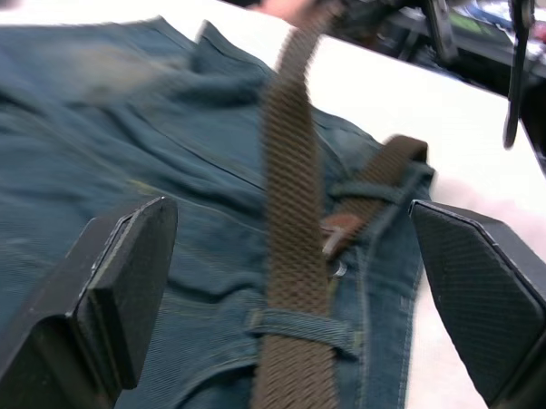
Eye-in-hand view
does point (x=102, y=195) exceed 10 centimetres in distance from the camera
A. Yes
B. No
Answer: A. Yes
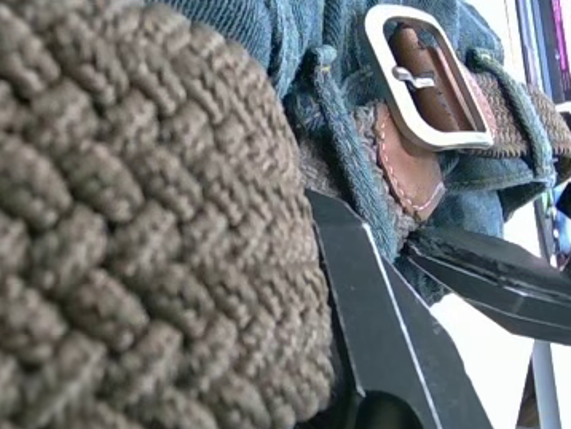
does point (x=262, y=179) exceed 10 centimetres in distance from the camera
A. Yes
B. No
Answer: B. No
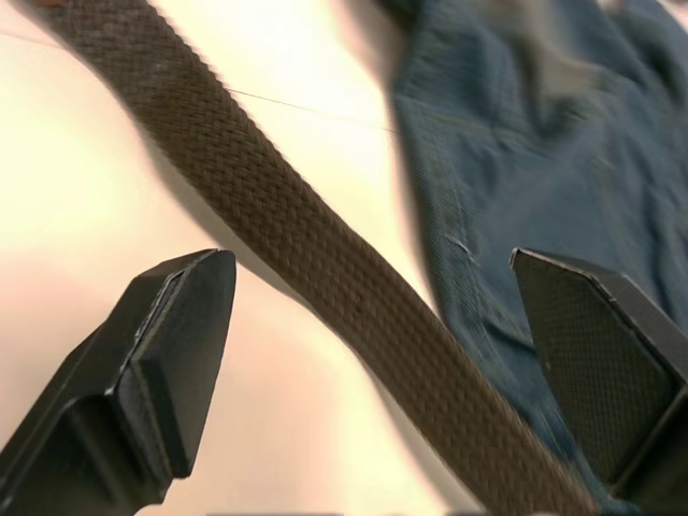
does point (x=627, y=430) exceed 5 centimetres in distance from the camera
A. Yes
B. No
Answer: A. Yes
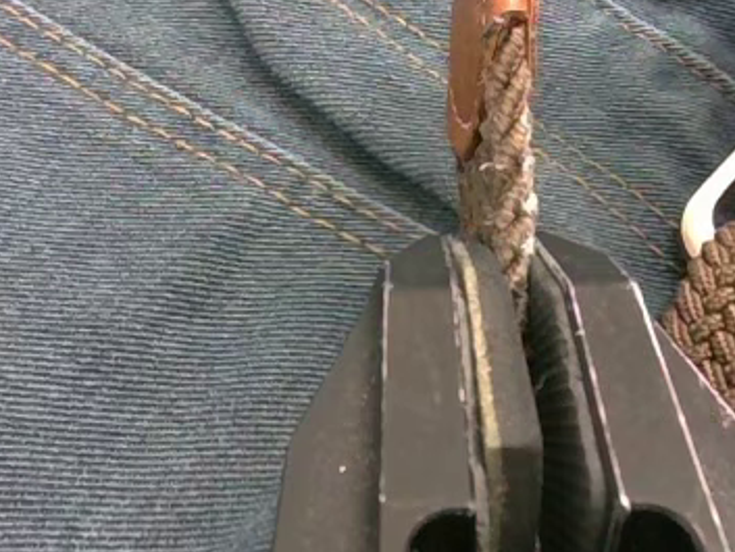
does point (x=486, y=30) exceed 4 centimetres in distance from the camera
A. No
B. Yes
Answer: B. Yes
